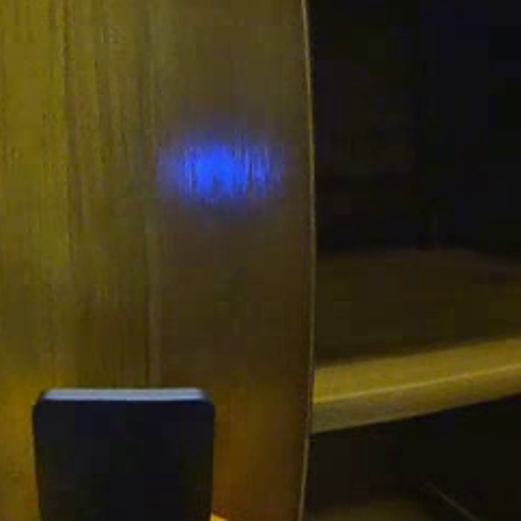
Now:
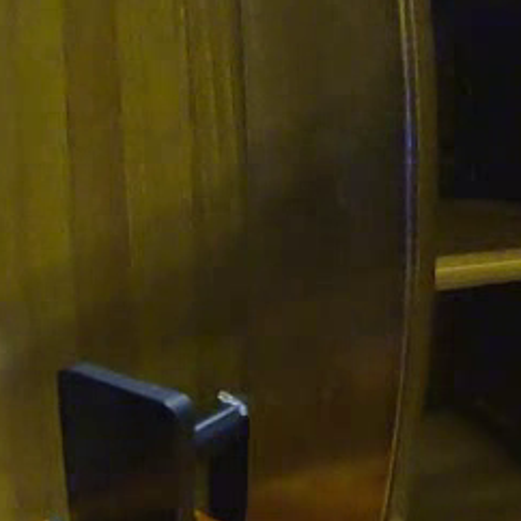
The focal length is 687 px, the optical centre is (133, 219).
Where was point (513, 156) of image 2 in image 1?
[490, 192]
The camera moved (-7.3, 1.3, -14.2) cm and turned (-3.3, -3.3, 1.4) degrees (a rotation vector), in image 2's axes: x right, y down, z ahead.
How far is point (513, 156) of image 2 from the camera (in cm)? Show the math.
Same point in image 1: (490, 192)
Lens distortion: too large to triangulate
Depth by eye ≈ 58.3 cm
